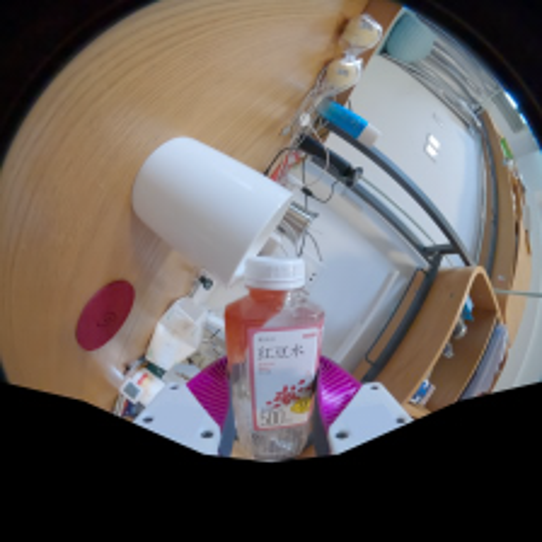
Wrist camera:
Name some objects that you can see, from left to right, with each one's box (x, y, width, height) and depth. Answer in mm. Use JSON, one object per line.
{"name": "dark red round coaster", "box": [75, 281, 61, 70], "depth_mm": 137}
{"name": "white cylindrical container", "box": [133, 138, 160, 148], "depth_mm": 97}
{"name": "black cylindrical object", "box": [298, 136, 55, 41], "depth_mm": 369}
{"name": "blue and white tube", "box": [317, 99, 63, 49], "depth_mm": 281}

